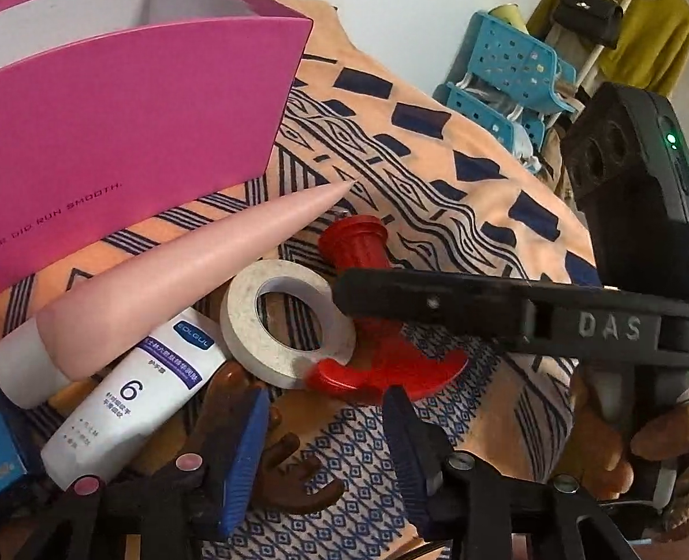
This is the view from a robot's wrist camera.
Estimate the camera's range to the point at (77, 358). A rough figure will do. Write numbers in words.
Eighty-eight millimetres

Checking: how far is the point at (533, 240) from my camera right now? A rough figure will do. Write numbers in words.
Two hundred seventy millimetres

distance the point at (533, 240) and the point at (66, 328)
A rough figure will do. Write numbers in words.
Three hundred thirteen millimetres

Let me check the distance from the point at (402, 346) to the point at (484, 409). A rough figure will do. Write numbers in words.
Sixty-four millimetres

Which lies at the greater depth: the point at (83, 148) or the point at (515, 391)?
The point at (515, 391)

Is the point at (402, 346) nearer the camera than the point at (66, 328) is? Return a boolean.
False

